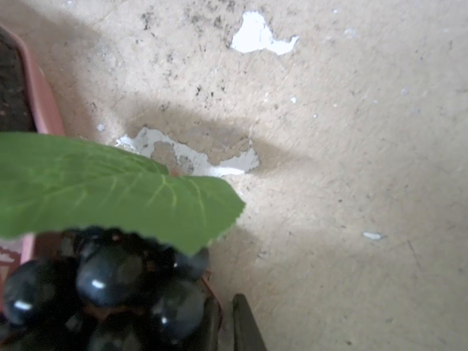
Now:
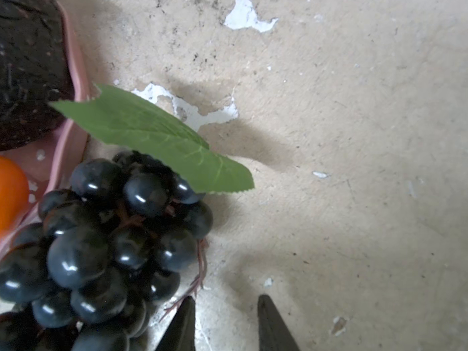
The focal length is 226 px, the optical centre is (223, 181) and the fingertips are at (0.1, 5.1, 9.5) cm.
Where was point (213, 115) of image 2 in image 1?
[228, 165]
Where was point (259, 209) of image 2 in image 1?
[298, 285]
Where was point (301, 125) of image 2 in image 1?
[341, 172]
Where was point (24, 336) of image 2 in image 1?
out of view
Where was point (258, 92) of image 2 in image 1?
[282, 131]
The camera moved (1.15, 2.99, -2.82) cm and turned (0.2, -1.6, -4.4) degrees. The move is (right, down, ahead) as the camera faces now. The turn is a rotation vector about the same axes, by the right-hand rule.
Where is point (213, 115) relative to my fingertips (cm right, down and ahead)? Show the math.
Same point in image 1: (228, 165)
Lens distortion: small
Corrected for the turn = (228, 165) rotated by (-0.2, 1.6, 4.4) degrees = (235, 166)
Shift in y = 166 − 115 = 51 px
Pixels from centre = 166 − 181 = -15 px
Depth = (focal length × move down − pixels from centre × move ahead) ÷ shift = (226 × 2.99 − (-15) × (-2.82)) ÷ 51 = (675.74 − 42.3) ÷ 51 = 633.44 ÷ 51 = 12.4 cm
Right of the camera ≈ -0.5 cm
Down from the camera ≈ -3.4 cm
Offset = (right, down, depth) − fingertips = (-0.5, -3.4, 12.4) − (0.1, 5.1, 9.5) = (-0.6, -8.5, 2.9) cm
If I closed now, would that point be between the fingertips? no
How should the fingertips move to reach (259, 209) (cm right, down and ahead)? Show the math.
Same point in image 1: (298, 285)
Lens distortion: small
Corrected for the turn = (298, 285) rotated by (-0.2, 1.6, 4.4) degrees = (297, 293)
Shift in y = 293 − 209 = 84 px
Pixels from centre = 293 − 181 = 112 px
Depth = (focal length × move down − pixels from centre × move ahead) ÷ shift = (226 × 2.99 − 112 × (-2.82)) ÷ 84 = (675.74 − (-315.84)) ÷ 84 = 991.58 ÷ 84 = 11.8 cm
Right of the camera ≈ 1.9 cm
Down from the camera ≈ 1.3 cm
Offset = (right, down, depth) − fingertips = (1.9, 1.3, 11.8) − (0.1, 5.1, 9.5) = (1.8, -3.8, 2.3) cm
If I closed now, would that point be between the fingertips? no
